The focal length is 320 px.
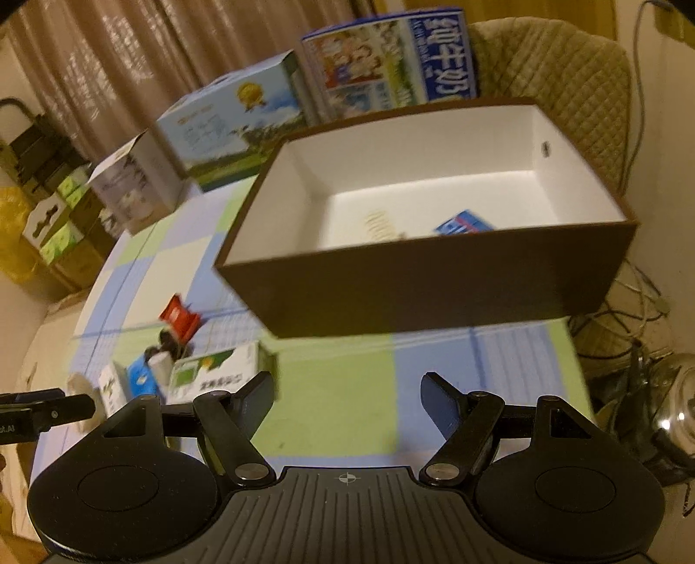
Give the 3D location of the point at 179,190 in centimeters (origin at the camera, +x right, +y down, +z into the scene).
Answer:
(-39.9, -26.4, 67.0)

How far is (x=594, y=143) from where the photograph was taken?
20.28 inches

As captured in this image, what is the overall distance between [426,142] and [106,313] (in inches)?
24.21

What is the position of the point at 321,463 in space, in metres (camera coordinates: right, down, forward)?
(-0.022, 0.138, 0.251)

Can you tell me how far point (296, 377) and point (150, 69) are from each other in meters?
1.655

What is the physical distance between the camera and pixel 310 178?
450 millimetres

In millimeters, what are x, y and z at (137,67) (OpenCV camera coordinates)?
(-1018, -1132, 1018)

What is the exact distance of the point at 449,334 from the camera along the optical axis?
289 mm

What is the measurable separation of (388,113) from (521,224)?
0.211m

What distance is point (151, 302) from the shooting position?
1.513 feet

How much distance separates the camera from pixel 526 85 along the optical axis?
460mm

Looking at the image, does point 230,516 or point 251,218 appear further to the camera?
point 251,218

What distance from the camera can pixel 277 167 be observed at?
0.378 metres

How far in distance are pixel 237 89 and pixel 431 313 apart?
487mm

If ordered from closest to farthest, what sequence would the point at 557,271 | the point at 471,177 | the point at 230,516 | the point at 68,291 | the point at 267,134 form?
the point at 230,516
the point at 557,271
the point at 471,177
the point at 267,134
the point at 68,291

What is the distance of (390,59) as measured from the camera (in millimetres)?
437

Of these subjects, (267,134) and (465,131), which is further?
(267,134)

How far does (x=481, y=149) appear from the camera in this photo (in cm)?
37.3

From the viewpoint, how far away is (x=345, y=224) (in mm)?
423

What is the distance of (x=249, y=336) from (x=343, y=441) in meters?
0.168

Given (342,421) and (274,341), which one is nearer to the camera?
(342,421)

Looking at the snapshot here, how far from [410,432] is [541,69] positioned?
0.673 meters

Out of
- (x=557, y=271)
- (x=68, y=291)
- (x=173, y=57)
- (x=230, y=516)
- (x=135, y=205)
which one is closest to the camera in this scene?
(x=230, y=516)
